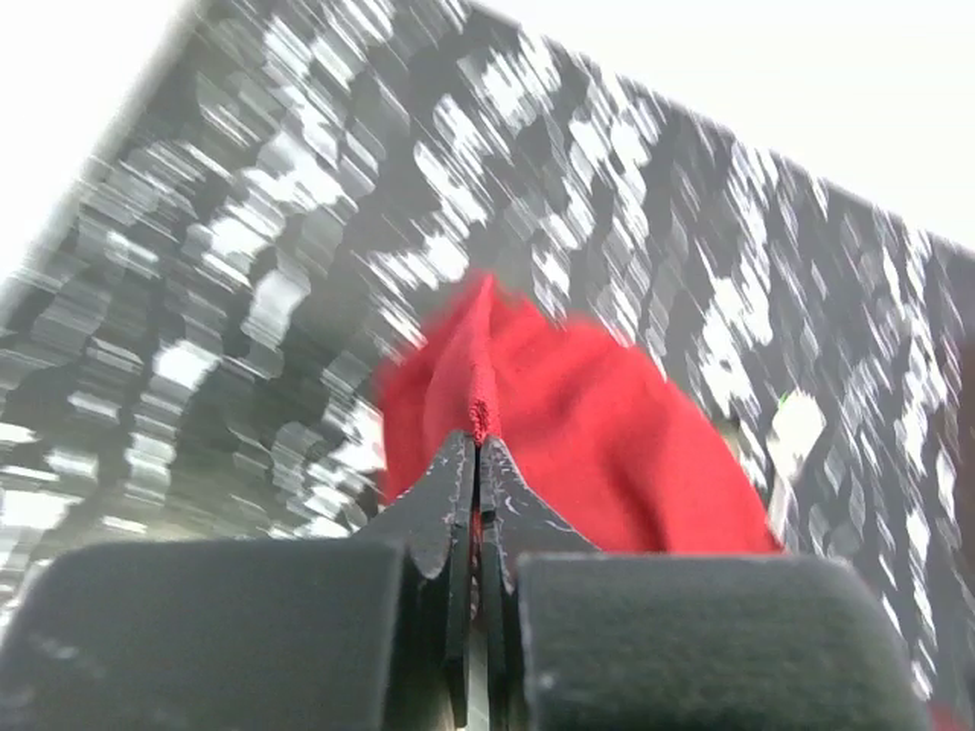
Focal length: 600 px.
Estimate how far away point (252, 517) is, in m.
0.35
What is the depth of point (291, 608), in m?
0.04
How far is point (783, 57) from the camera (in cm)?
51.3
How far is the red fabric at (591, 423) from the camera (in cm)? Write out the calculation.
Real span: about 26.2 cm
Edge pixels: (383, 375), (734, 457)
Apparent span = sqrt((734 - 383)^2 + (457 - 375)^2) = 360 px
Depth = focal length * real span / apparent span = 600 * 26.2 / 360 = 43.7 cm
